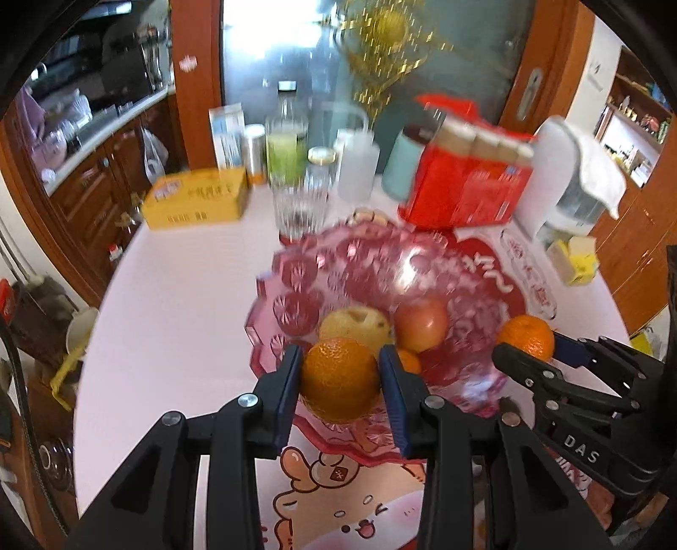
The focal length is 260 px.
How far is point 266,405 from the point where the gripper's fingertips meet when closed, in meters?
0.059

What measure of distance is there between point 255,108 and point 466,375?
21.95 inches

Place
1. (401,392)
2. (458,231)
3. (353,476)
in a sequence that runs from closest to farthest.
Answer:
1. (401,392)
2. (353,476)
3. (458,231)

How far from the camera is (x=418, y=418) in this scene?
0.233 feet

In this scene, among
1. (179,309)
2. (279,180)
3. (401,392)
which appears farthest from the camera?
(279,180)

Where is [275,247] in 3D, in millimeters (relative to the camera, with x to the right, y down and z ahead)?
(-90, -58, 373)

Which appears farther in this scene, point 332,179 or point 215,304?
point 332,179

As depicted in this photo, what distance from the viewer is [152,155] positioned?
1.129 metres

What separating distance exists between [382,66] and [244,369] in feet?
1.780

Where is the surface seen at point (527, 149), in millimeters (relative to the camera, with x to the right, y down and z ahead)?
(373, -270, 355)

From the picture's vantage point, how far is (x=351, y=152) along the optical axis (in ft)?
1.269

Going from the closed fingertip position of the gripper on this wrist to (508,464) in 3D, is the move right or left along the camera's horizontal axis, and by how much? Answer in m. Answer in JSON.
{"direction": "right", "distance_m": 0.044}

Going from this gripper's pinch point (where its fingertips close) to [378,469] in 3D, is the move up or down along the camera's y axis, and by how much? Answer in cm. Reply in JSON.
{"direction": "down", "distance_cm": 15.1}

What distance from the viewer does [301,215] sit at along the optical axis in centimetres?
39.8

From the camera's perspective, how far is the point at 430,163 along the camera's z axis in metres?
0.343

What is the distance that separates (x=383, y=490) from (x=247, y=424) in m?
0.226

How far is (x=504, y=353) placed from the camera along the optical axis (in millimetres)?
133

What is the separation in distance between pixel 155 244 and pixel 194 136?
23.5 centimetres

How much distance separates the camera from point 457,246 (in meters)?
0.425

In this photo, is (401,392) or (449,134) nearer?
(401,392)

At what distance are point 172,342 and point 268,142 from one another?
0.332m

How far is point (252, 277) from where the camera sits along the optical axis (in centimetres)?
33.6

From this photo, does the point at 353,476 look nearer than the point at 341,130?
Yes

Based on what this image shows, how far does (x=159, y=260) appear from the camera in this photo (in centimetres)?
33.4

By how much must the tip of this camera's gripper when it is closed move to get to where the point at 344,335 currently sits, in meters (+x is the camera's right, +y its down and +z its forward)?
(0.007, 0.009, 0.105)

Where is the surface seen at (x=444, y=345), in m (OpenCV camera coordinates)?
(0.131, 0.070, 0.291)

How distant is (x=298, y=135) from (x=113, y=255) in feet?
3.812
